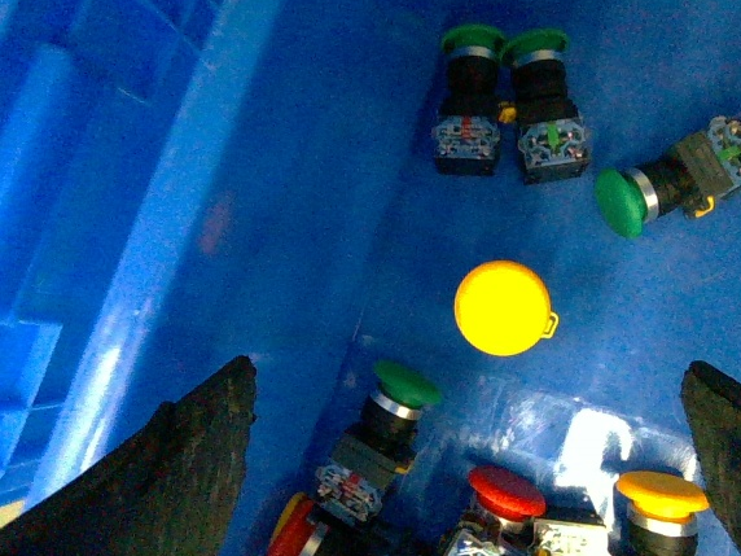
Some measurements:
Operator: How far is the red button at (505, 493) from the fingertips, broken down into sideways, up-down and forward-back?
Robot: 3.3 centimeters to the right, 13.9 centimeters down, 7.1 centimeters forward
Operator: left or right of the gripper, the yellow button at (661, 498)?
Robot: right
Operator: In the camera on the hand, the yellow button at (661, 498) is how much up or down from the gripper center line?
Robot: 13.4 centimeters down
